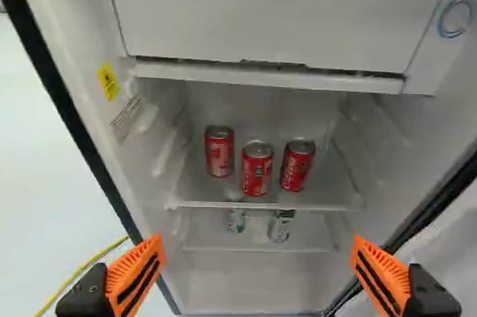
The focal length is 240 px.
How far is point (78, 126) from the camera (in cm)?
24.0
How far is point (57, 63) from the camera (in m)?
0.198
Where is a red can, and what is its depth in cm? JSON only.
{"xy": [299, 153], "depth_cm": 42.9}
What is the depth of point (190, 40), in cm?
25.5
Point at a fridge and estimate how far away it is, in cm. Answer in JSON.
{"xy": [414, 58], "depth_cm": 28.1}
